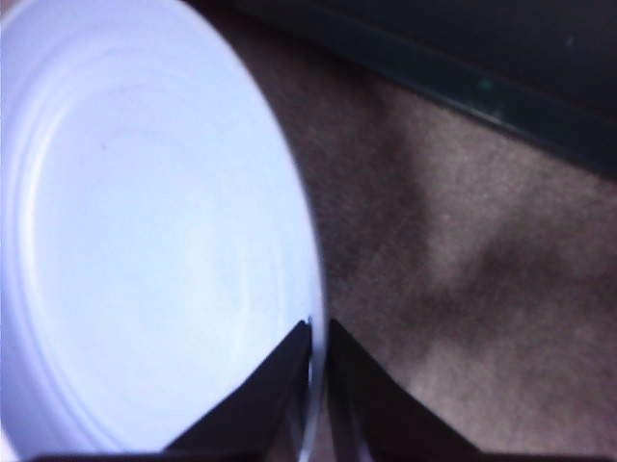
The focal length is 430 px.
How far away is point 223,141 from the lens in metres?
0.140

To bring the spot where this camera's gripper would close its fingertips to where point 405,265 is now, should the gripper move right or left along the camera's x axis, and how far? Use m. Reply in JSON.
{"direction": "right", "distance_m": 0.025}

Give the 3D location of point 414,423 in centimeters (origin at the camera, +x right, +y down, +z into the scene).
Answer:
(1.6, 3.2, 7.2)

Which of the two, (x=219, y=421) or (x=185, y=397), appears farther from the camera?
(x=185, y=397)

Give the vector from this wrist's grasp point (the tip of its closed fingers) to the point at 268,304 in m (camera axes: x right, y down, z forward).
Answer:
(-0.016, -0.006, 0.016)

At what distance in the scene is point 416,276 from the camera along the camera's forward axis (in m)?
0.128

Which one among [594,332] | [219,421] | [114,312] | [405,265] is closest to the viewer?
[219,421]

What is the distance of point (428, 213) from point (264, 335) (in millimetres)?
64

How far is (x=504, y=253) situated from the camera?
117mm

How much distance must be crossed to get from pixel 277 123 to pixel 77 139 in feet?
0.285

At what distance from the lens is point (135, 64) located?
0.488 ft

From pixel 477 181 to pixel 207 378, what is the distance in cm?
11.1

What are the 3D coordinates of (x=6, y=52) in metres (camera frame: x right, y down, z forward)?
(-0.116, -0.067, 0.162)

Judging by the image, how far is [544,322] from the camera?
0.372 feet

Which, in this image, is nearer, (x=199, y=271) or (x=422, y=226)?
(x=422, y=226)

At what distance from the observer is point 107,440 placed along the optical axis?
0.582 feet

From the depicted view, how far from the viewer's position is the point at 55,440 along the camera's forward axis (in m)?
0.183

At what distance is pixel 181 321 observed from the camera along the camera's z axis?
159 millimetres

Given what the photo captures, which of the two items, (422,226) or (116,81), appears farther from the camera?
(116,81)

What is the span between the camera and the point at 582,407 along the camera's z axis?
11.0 centimetres

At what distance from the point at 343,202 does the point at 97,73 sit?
102 millimetres

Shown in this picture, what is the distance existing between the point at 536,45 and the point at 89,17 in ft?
0.461

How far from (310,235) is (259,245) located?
19 mm

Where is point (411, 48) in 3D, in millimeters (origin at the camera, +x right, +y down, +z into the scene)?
(26, -50, 120)

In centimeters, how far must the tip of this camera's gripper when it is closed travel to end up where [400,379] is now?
3.1

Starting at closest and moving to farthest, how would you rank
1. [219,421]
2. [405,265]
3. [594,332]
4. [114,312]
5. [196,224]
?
[219,421] → [594,332] → [405,265] → [196,224] → [114,312]

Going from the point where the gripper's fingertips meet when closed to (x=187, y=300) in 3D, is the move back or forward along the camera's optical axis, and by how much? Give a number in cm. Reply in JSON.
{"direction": "forward", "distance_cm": 3.3}
